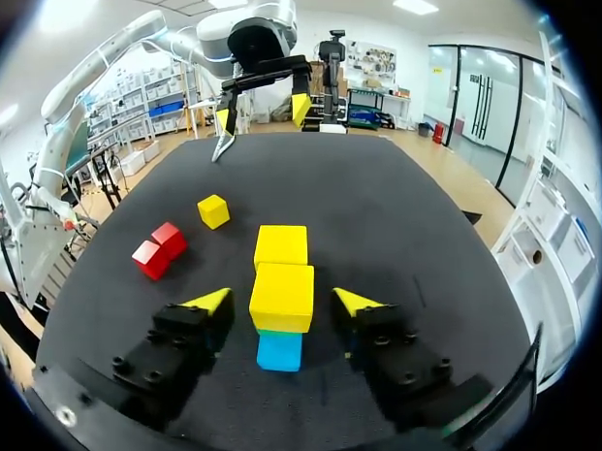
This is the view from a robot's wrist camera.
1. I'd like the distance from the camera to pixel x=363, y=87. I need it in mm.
Close to 3420 mm.
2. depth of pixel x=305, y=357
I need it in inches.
5.7 in.
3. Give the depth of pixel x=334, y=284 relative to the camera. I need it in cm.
Looks like 20.1 cm.
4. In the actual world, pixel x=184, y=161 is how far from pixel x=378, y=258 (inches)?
They're about 18.6 in apart.
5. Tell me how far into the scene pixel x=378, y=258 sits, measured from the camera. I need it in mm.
Roughly 227 mm.
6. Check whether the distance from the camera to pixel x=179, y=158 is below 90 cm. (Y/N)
Y
